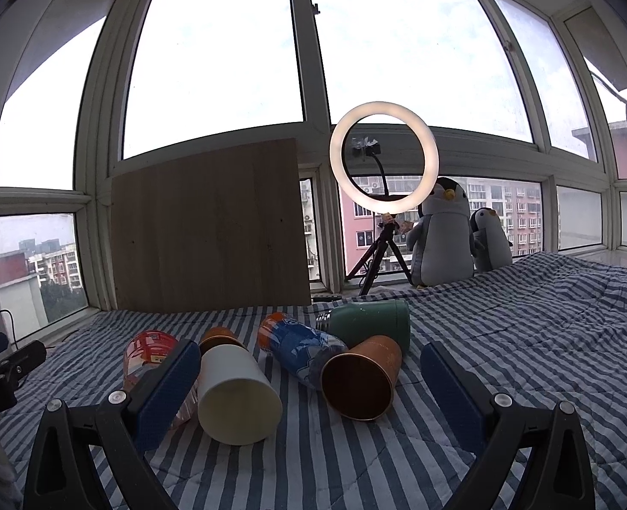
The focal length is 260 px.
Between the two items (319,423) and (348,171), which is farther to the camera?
(348,171)

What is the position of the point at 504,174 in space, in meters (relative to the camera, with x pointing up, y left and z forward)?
(0.278, -0.649, 0.696)

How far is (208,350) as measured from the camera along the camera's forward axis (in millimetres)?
274

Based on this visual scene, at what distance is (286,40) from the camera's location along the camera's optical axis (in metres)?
0.622

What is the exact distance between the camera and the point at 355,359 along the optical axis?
24.6 cm

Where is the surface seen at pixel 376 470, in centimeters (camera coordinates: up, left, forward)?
(-16.5, -5.0, 14.9)

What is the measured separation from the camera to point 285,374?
0.312 m

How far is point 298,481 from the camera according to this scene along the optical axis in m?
0.146

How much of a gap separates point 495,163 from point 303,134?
62.4cm

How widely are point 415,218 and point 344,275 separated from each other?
25.4 cm

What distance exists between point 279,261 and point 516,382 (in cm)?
52.2

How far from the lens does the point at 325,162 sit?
25.69 inches

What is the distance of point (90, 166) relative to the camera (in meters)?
0.589

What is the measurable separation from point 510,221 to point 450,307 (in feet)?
1.926

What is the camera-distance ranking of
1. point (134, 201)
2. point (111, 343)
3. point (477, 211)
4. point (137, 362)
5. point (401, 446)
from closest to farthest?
point (401, 446) → point (137, 362) → point (111, 343) → point (134, 201) → point (477, 211)

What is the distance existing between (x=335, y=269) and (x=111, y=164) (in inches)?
30.37

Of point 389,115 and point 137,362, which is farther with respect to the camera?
point 389,115

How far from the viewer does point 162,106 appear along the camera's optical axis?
0.629 meters

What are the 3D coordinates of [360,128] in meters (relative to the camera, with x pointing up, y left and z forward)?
(0.323, -0.121, 0.612)

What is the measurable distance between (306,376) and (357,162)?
51.7 centimetres

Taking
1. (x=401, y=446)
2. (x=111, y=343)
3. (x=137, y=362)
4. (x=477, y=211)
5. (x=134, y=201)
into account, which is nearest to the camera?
(x=401, y=446)

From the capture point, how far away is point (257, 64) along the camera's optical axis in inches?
24.83
